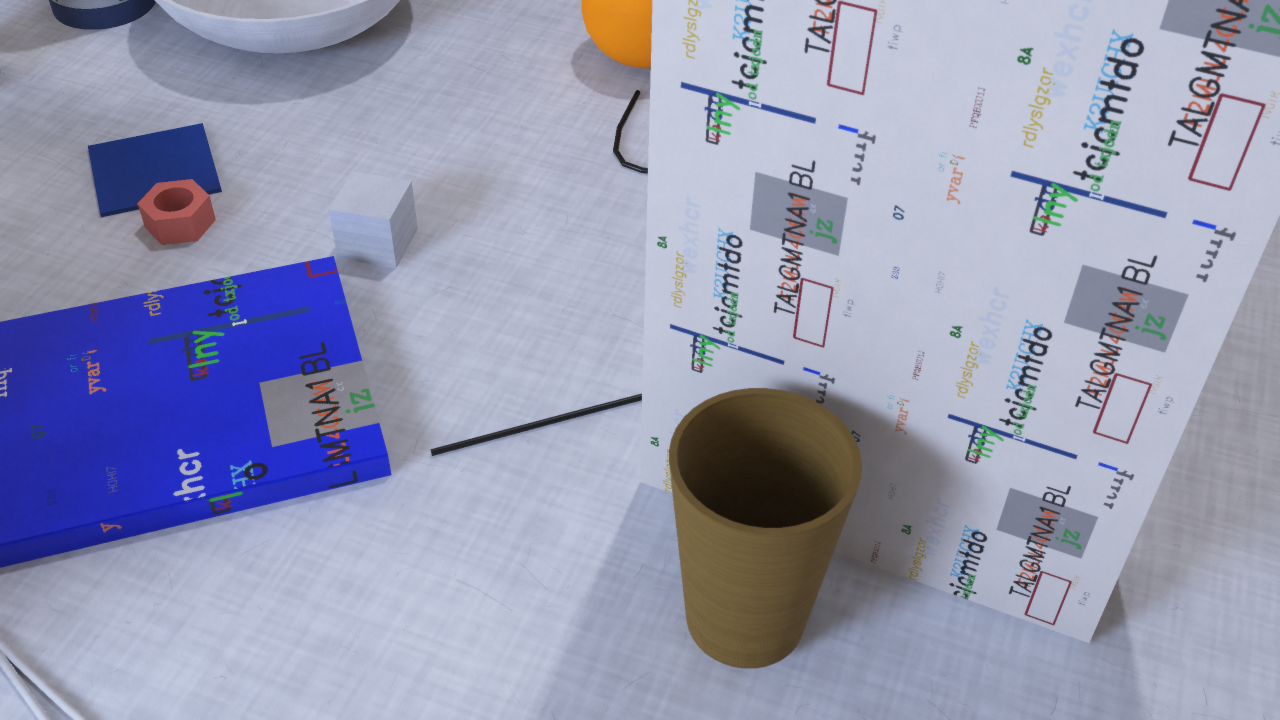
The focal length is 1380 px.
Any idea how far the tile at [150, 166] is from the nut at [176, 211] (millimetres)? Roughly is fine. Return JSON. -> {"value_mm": 66}
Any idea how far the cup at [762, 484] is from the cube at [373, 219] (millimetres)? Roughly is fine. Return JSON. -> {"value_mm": 265}
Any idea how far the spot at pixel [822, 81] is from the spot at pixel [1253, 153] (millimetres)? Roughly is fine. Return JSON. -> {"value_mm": 130}
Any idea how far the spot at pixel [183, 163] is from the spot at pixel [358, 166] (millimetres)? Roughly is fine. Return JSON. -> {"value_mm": 97}
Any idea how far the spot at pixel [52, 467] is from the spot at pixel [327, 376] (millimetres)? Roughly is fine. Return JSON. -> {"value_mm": 125}
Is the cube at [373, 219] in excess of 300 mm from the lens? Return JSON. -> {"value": true}
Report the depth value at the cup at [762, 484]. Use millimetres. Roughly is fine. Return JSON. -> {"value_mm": 553}
